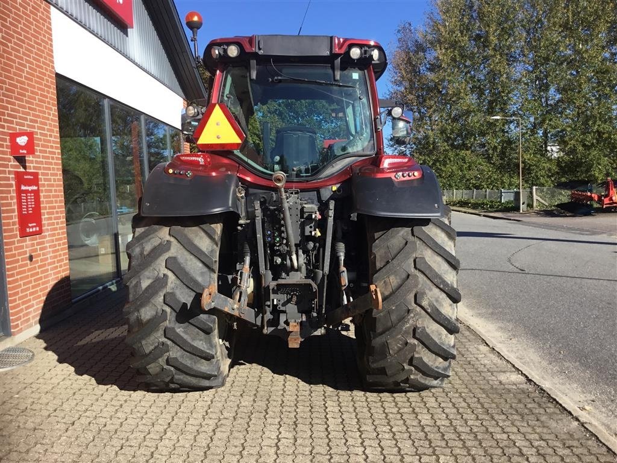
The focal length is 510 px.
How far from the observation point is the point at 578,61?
31.6m

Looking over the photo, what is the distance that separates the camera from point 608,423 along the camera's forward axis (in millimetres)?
3301

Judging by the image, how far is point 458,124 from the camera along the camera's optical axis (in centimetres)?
3434

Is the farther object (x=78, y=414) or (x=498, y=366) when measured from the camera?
(x=498, y=366)

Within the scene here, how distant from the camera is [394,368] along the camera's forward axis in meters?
3.32

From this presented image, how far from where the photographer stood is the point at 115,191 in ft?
26.5

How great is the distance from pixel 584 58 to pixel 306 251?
34.0 metres

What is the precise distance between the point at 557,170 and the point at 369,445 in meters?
34.6

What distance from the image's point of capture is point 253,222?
368cm

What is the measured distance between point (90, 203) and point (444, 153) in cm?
3094

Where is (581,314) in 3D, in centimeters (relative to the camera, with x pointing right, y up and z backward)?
(324, -98, -606)

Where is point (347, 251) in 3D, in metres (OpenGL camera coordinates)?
(0.29, -0.15, -3.82)

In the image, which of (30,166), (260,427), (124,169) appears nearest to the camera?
(260,427)

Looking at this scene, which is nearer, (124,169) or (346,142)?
(346,142)

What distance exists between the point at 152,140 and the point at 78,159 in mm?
3394

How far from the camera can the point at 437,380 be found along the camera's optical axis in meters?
3.46

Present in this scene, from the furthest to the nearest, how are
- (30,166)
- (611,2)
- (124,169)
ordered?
(611,2) > (124,169) > (30,166)

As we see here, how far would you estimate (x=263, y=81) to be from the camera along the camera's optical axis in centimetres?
402

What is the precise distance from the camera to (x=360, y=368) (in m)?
3.73

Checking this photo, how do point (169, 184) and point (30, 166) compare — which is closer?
point (169, 184)

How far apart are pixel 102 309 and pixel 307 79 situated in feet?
13.7

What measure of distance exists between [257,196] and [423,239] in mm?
1278

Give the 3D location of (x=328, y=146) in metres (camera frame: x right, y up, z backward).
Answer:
(0.15, 0.66, -4.00)
